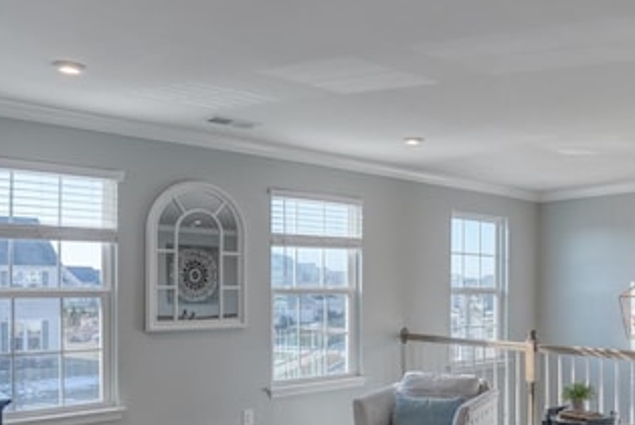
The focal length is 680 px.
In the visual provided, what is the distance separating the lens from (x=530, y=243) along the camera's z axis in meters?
7.58

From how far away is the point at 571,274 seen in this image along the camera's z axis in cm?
725

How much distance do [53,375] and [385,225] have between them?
2976 mm

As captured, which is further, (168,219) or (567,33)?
(168,219)

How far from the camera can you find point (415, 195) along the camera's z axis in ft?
21.4

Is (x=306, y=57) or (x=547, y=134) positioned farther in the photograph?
(x=547, y=134)

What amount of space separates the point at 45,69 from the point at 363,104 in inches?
65.7

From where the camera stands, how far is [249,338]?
5335 millimetres

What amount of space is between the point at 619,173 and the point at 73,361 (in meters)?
4.90

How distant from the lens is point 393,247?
6274 millimetres

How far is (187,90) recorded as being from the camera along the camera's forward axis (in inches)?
161

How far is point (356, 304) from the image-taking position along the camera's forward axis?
598 centimetres

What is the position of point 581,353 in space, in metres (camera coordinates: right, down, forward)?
(1.96, 1.03, 4.76)

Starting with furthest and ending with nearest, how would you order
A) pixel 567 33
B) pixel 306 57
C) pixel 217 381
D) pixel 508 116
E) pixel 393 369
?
pixel 393 369 > pixel 217 381 > pixel 508 116 > pixel 306 57 > pixel 567 33

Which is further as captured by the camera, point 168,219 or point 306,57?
point 168,219

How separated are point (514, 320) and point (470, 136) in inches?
125

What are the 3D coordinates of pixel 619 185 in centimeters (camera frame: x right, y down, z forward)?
(315, -30, 679)

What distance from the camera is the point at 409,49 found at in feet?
10.6

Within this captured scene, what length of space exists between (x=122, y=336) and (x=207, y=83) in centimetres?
188

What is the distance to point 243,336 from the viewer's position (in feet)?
17.4

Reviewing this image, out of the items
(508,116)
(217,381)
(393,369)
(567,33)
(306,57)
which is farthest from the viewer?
(393,369)

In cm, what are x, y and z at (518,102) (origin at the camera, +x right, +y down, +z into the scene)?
(118, -65, 395)

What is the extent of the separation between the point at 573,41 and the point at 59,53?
2.38 m
